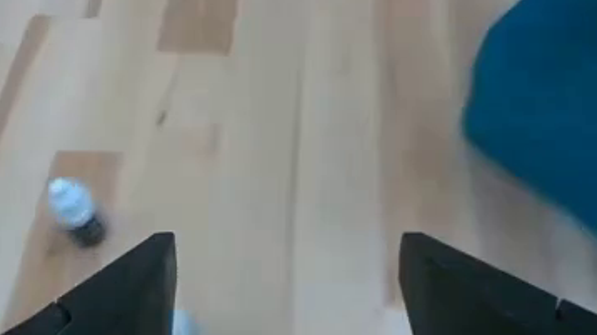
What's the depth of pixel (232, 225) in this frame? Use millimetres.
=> 272 millimetres
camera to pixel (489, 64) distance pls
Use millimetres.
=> 258 millimetres
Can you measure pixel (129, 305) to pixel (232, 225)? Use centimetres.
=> 19.9 centimetres
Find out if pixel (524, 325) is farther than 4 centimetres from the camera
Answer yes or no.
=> yes
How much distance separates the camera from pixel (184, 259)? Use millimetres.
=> 261 millimetres
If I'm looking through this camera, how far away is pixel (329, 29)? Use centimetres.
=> 34.0 centimetres
